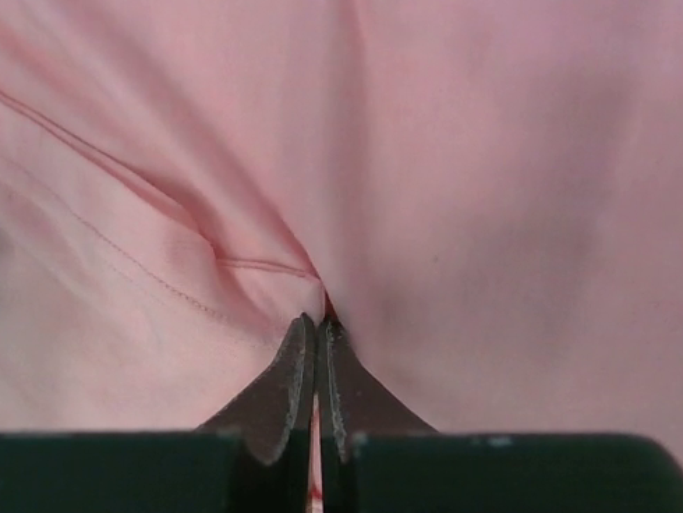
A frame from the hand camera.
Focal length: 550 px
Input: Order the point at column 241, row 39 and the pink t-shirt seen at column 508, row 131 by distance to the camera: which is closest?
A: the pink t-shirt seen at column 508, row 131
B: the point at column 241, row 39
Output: A
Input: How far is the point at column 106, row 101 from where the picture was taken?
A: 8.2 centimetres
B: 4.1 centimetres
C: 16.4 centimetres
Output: C
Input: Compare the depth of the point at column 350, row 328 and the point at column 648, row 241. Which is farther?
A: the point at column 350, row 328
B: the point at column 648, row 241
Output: A
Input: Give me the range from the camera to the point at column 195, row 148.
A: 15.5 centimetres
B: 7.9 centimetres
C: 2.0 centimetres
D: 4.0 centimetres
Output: A
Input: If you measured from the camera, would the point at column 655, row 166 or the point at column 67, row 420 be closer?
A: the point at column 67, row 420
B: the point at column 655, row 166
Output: B
